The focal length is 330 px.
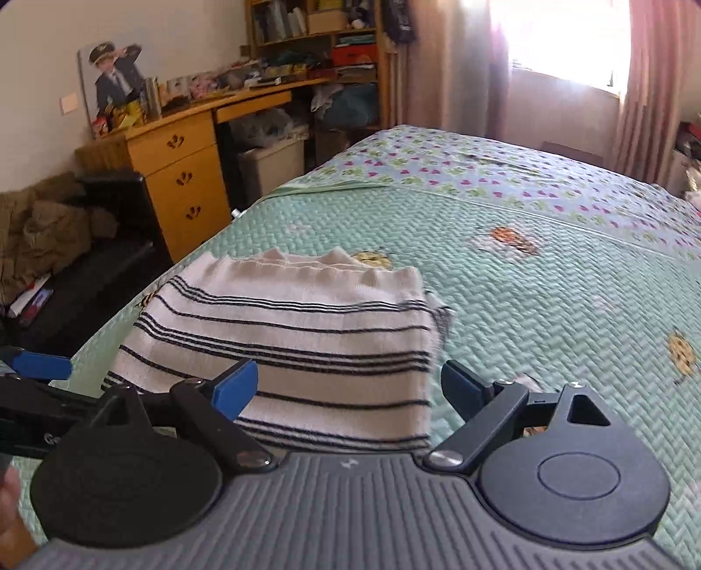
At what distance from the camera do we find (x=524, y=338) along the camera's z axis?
16.63 inches

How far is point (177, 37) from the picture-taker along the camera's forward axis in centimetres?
132.7

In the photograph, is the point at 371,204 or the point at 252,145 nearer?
the point at 371,204

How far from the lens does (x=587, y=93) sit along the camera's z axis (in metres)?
1.58

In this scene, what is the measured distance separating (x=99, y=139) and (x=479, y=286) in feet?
5.25

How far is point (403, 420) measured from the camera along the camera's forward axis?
289 millimetres

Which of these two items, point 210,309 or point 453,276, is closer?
point 210,309

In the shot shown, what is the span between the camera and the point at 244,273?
49.1 cm

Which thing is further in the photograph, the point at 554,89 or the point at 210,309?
the point at 554,89

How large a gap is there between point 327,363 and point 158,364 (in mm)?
200

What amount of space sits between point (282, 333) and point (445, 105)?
6.852 ft

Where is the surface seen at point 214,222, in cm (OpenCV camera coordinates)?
(-64.6, -28.9, 141.5)

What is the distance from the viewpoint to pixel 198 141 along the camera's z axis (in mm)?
1182

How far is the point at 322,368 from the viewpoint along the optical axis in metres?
0.33

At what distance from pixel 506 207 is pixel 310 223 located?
515mm

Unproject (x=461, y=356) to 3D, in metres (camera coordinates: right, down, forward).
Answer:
(0.143, 0.094, 0.404)

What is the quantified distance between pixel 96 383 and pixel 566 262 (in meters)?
0.86

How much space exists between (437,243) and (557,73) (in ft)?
7.63

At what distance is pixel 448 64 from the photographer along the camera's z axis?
1.74 metres

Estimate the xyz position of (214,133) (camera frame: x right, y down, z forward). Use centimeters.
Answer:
(-65.8, -72.2, 134.4)

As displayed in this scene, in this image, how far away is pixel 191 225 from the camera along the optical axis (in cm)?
128.8

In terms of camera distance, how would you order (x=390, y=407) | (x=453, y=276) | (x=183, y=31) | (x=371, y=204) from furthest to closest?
(x=183, y=31) → (x=371, y=204) → (x=453, y=276) → (x=390, y=407)

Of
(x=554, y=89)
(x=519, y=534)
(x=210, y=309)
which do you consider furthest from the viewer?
(x=554, y=89)
